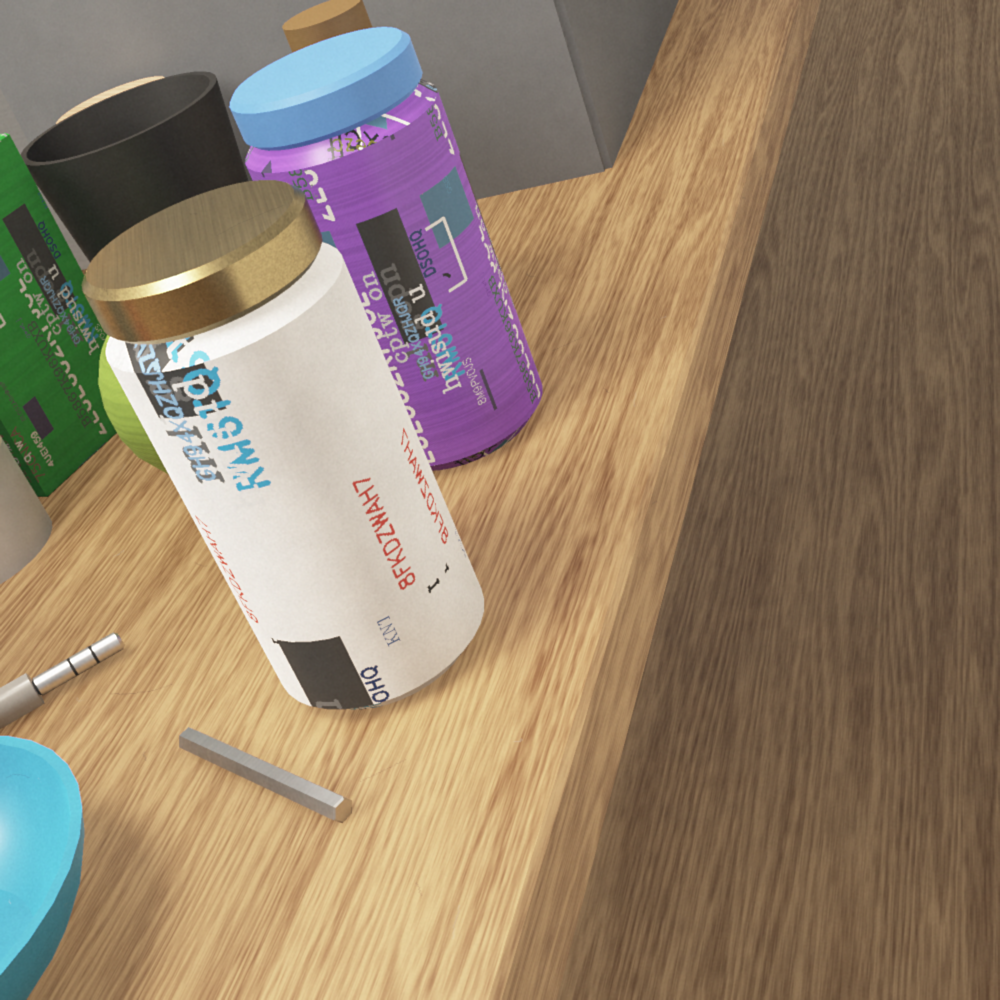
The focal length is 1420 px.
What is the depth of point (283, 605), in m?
0.37
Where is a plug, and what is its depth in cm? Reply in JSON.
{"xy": [52, 678], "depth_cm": 44.5}
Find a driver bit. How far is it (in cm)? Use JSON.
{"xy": [267, 775], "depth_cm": 37.4}
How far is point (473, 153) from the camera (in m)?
0.68
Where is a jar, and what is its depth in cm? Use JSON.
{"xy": [399, 230], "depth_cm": 43.5}
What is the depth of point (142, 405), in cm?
34.4
